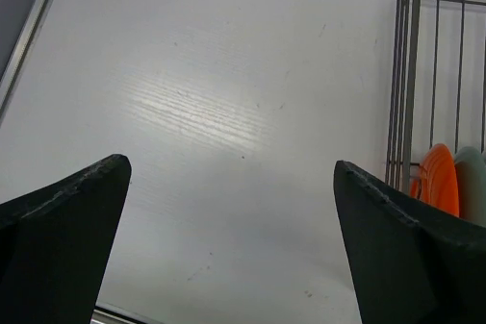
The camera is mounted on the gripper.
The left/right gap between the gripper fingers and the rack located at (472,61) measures twenty-seven centimetres right.
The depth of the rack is forty-four centimetres.
